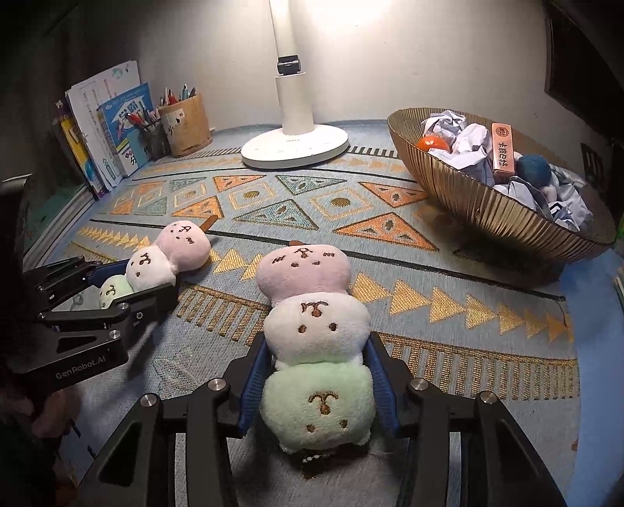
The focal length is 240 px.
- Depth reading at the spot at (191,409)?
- 6.2 cm.
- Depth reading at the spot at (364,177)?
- 25.1 cm.
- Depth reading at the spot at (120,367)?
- 12.9 cm.
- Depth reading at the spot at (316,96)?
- 33.0 cm.
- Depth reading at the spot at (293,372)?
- 9.6 cm.
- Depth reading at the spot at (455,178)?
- 12.0 cm.
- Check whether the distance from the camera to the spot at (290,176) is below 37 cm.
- Yes.
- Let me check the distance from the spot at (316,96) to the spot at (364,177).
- 21.9 cm.
